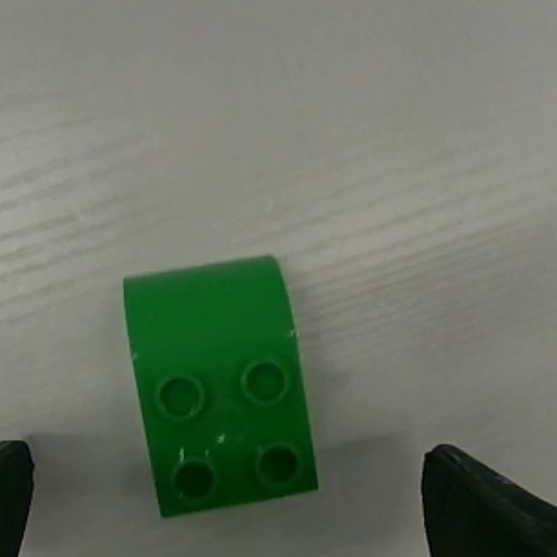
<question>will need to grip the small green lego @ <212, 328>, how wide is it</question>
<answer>3.1 centimeters.</answer>
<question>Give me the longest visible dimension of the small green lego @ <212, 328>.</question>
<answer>4.7 centimeters.</answer>
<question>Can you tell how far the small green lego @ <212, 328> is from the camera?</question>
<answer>13.4 centimeters.</answer>
